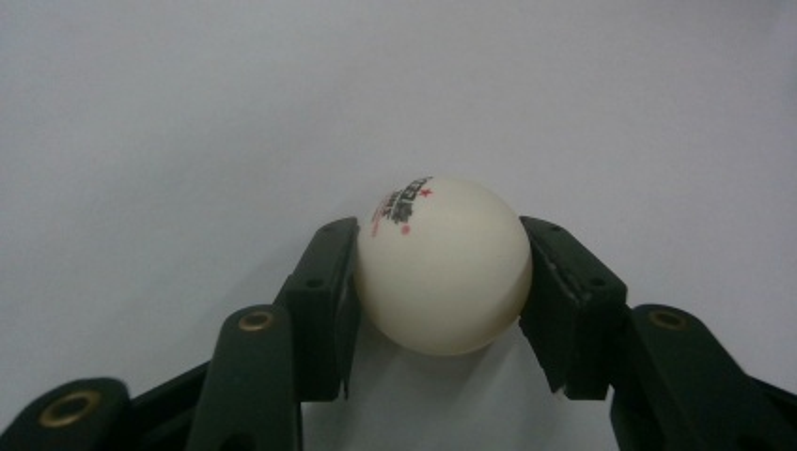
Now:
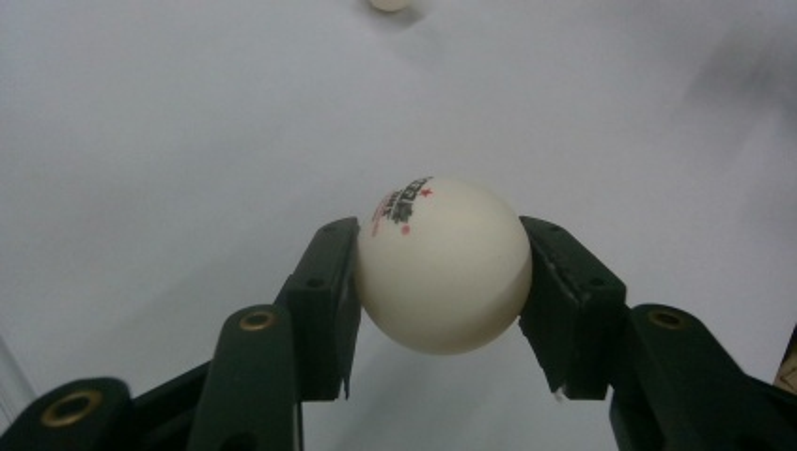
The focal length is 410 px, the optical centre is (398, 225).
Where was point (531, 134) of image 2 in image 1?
[507, 24]
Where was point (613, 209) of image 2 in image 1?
[624, 101]
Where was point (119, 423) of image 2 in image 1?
on the gripper
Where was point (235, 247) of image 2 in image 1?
[105, 187]
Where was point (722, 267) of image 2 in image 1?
[776, 159]
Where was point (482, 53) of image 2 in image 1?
out of view
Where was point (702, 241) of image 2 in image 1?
[744, 130]
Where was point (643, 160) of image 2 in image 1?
[654, 44]
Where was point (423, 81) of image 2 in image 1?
out of view
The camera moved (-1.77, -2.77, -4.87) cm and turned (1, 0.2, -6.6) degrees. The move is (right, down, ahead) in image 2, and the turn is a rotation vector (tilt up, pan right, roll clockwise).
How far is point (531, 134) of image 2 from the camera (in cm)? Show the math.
Match in image 1: (507, 24)
Lens distortion: small
Corrected for the turn = (507, 24) rotated by (-1, -0.2, 6.6) degrees = (526, 47)
Parallax in y = 47 - 134 = -87 px
Pixels from centre = 47 - 225 = -178 px
Depth = (focal length * move down - pixels from centre * move ahead) / parallax = (410 * (-2.77) - (-178) * (-4.87)) / (-87) = (-1135.7 - 866.86) / (-87) = -2002.56 / (-87) = 23.0 cm
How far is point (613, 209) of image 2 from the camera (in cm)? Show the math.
Match in image 1: (624, 101)
Lens distortion: small
Corrected for the turn = (624, 101) rotated by (-1, -0.2, 6.6) degrees = (633, 135)
Parallax in y = 135 - 209 = -74 px
Pixels from centre = 135 - 225 = -90 px
Depth = (focal length * move down - pixels from centre * move ahead) / parallax = (410 * (-2.77) - (-90) * (-4.87)) / (-74) = (-1135.7 - 438.3) / (-74) = -1574 / (-74) = 21.3 cm
